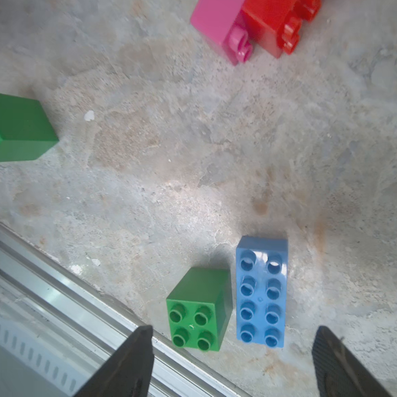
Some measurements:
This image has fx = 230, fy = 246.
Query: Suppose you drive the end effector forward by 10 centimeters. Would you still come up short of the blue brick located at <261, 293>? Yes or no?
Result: no
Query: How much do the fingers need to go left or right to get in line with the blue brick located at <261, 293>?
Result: right by 1.8 centimeters
